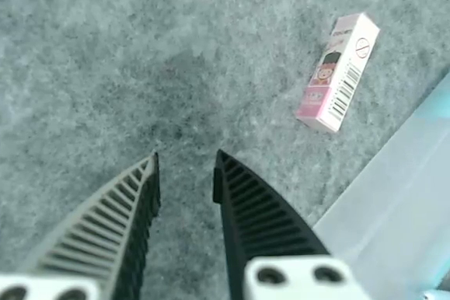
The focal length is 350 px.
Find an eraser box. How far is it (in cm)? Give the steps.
Position in the image: (337, 71)
Opposite edges: (319, 62), (359, 79)
Span in the image = √((359 - 319)² + (79 - 62)²) = 43 px
Real span ≈ 2.4 cm
Depth = focal length · real span / span in the image = 350 · 2.4 / 43 = 19.5 cm
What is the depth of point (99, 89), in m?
0.15
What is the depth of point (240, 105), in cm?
18.5
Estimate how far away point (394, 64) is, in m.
0.24
